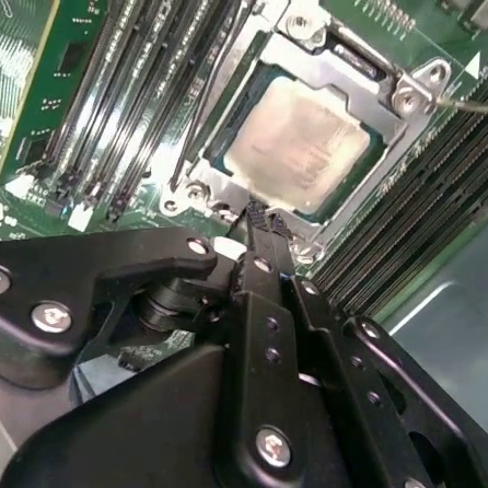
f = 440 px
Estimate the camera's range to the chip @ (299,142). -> About 15.7 centimetres from the camera.
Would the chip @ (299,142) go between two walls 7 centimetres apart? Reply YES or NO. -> YES
